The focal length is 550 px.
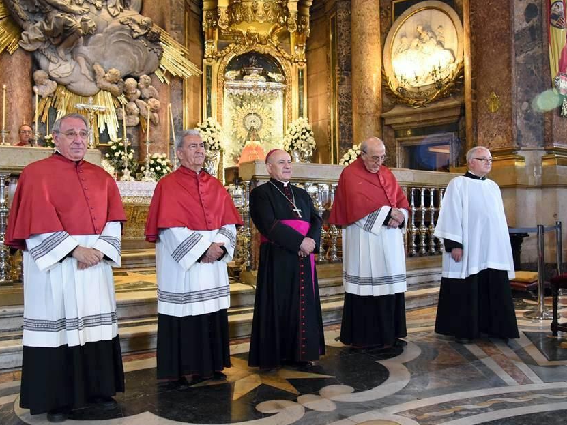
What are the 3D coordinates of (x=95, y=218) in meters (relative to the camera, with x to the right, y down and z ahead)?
(-1.18, 0.04, 3.45)

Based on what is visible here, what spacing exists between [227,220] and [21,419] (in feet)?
6.07

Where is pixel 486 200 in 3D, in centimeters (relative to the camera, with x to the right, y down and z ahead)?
(194, -12, 536)

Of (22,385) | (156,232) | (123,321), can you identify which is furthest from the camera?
(123,321)

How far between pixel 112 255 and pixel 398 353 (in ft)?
8.63

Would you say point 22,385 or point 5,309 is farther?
point 5,309

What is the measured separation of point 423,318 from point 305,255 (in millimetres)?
2454

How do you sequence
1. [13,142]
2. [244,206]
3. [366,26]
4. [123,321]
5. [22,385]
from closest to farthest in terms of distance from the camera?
[22,385]
[123,321]
[244,206]
[13,142]
[366,26]

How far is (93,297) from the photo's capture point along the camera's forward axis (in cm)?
338

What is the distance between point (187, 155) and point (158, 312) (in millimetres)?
1145

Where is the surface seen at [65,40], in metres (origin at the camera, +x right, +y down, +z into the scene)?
(-3.95, -3.11, 9.94)

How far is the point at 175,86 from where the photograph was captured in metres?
12.2

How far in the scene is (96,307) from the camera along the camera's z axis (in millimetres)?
3383

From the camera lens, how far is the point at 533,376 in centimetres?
412

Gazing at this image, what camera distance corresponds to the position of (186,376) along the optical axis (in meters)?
3.97

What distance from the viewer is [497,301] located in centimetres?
522

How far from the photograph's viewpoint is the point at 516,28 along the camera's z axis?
31.2ft

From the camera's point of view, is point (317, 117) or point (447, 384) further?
point (317, 117)

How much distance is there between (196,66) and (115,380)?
1013 centimetres

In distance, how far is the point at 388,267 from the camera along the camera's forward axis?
495 cm

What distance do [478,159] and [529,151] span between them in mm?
4751

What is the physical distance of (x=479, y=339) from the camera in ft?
17.3

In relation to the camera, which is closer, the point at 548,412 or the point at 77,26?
the point at 548,412
